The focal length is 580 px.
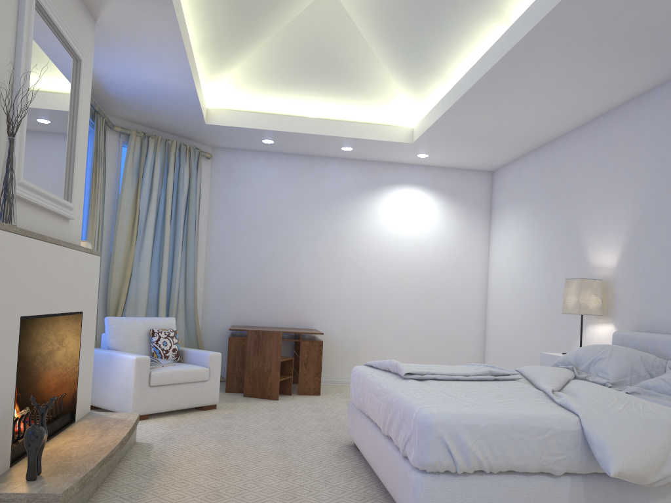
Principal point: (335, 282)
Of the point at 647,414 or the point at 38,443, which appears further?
the point at 647,414

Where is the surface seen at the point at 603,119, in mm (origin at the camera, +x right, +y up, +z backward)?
(2113, 1285, -4569)

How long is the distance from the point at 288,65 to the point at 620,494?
4302mm

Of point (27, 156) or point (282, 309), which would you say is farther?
point (282, 309)

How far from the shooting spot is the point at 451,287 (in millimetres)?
6577

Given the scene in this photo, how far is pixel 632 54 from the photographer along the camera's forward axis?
3.52 meters

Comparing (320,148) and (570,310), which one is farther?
(320,148)

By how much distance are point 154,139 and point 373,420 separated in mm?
3840

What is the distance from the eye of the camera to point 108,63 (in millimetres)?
4086

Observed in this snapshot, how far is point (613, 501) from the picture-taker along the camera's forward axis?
231cm

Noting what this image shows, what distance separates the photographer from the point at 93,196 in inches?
188

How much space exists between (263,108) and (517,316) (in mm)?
3249

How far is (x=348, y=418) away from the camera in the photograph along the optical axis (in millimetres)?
3666

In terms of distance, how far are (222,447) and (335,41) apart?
3.50 meters

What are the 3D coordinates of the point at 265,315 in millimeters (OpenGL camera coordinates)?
(-762, -354, -6276)

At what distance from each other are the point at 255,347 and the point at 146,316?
1.16 meters

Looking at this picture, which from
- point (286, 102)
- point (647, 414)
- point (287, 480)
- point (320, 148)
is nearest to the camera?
point (647, 414)

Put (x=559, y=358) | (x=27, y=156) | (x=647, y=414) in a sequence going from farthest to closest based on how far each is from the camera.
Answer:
(x=559, y=358), (x=27, y=156), (x=647, y=414)

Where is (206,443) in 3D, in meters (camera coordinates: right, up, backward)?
(-0.79, -0.99, -3.56)

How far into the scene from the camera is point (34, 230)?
270 cm

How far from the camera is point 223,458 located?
3.24 meters

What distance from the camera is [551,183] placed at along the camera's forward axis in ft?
17.5

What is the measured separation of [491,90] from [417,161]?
2.19 m
